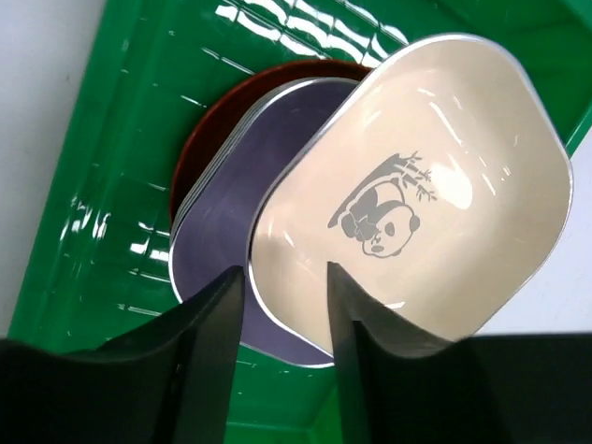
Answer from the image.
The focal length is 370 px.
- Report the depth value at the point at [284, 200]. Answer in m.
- Depth: 0.148 meters.
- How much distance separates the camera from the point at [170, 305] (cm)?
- Close to 24.3 centimeters.
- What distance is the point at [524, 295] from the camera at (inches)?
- 13.9 inches, roughly.
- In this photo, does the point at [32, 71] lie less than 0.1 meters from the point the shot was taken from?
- no
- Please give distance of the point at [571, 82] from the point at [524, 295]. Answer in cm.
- approx 21.3 centimeters
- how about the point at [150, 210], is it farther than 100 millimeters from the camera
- yes
